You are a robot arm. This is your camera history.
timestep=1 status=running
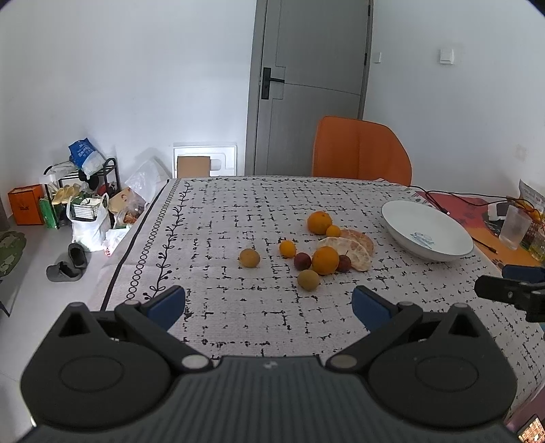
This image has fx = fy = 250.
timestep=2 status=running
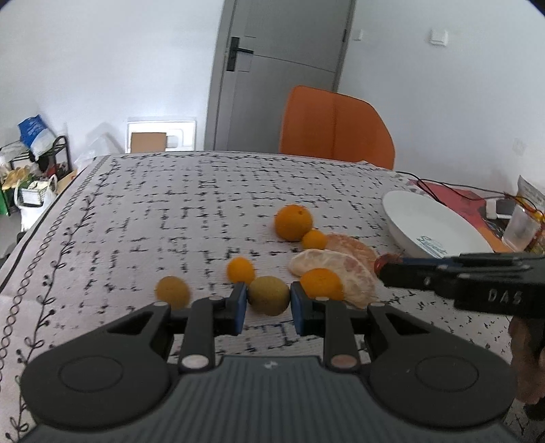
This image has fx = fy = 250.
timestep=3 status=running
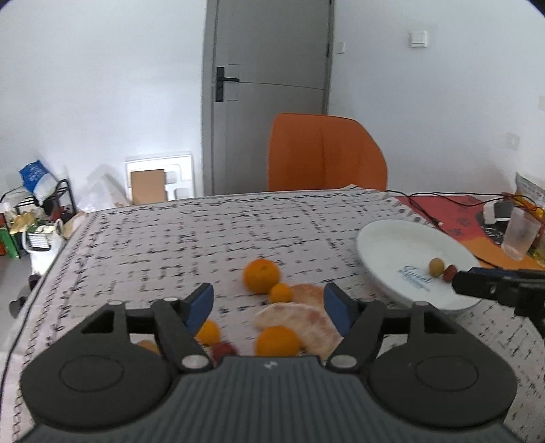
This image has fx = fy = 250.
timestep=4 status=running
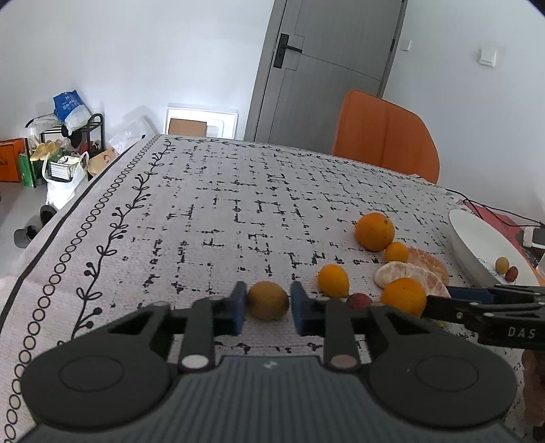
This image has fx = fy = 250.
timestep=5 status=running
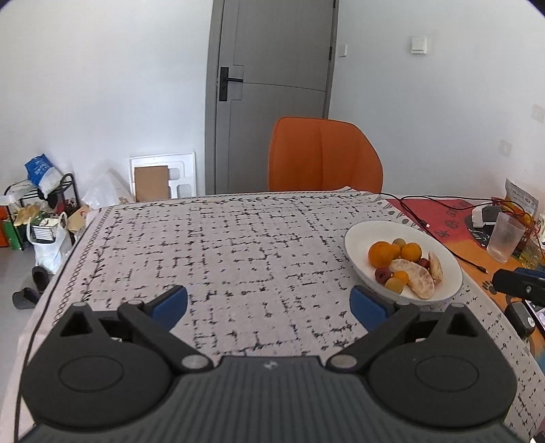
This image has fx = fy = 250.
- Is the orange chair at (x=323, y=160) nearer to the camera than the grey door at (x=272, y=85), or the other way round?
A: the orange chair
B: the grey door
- A: the orange chair
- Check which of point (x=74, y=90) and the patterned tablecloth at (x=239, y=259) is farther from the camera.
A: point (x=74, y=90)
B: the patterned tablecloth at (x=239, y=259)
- A: point (x=74, y=90)
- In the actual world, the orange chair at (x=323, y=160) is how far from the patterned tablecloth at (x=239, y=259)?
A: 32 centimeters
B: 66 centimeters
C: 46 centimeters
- B: 66 centimeters
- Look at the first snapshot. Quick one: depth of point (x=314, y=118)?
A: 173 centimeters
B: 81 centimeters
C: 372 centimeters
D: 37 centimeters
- A: 173 centimeters
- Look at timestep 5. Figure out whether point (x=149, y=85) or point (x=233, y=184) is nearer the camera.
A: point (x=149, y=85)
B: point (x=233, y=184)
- A: point (x=149, y=85)
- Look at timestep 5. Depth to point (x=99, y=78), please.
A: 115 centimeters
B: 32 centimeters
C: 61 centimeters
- A: 115 centimeters
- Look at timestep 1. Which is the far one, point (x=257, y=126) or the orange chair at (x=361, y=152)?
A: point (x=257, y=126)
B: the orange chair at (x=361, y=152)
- A: point (x=257, y=126)
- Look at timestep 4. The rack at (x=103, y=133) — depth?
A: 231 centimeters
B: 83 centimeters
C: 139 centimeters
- C: 139 centimeters
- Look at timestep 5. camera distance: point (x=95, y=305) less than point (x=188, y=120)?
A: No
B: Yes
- B: Yes
